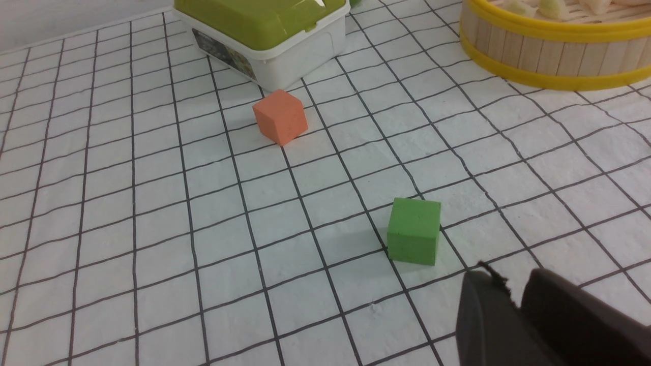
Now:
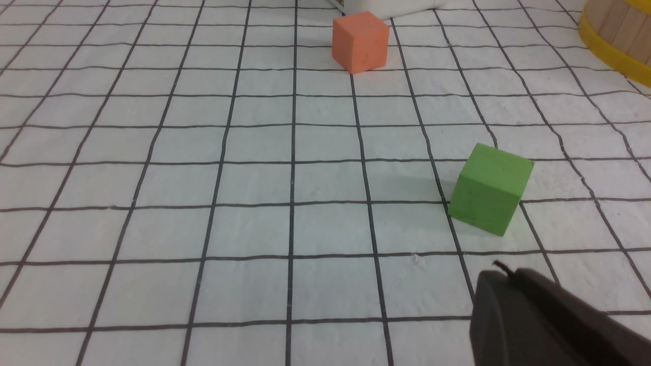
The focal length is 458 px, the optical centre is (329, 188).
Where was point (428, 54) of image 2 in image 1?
[341, 107]
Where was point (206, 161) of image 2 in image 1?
[183, 272]
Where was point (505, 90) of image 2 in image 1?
[410, 124]
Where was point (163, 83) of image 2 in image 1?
[123, 205]
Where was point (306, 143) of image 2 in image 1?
[261, 227]
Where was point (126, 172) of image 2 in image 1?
[121, 303]
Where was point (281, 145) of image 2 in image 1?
[241, 235]
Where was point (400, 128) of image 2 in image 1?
[335, 188]
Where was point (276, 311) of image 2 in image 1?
out of view
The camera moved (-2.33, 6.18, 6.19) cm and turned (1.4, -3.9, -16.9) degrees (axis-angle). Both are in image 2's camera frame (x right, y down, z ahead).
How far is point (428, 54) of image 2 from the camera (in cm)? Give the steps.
Same point in image 1: (341, 107)
Lens distortion: small
Corrected for the turn = (341, 107) rotated by (-1.4, 3.9, 16.9) degrees = (393, 129)
Parallax in y = 129 − 54 = 75 px
Pixels from centre = 129 − 188 = -59 px
Depth = (focal length × move down − pixels from centre × move ahead) ÷ parallax = (458 × 6.18 − (-59) × 6.19) ÷ 75 = (2830.44 − (-365.21)) ÷ 75 = 3195.65 ÷ 75 = 42.6 cm
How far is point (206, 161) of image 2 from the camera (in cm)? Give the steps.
Same point in image 1: (183, 272)
Lens distortion: small
Corrected for the turn = (183, 272) rotated by (-1.4, 3.9, 16.9) degrees = (197, 241)
Parallax in y = 241 − 161 = 80 px
Pixels from centre = 241 − 188 = 53 px
Depth = (focal length × move down − pixels from centre × move ahead) ÷ parallax = (458 × 6.18 − 53 × 6.19) ÷ 80 = (2830.44 − 328.07) ÷ 80 = 2502.37 ÷ 80 = 31.3 cm
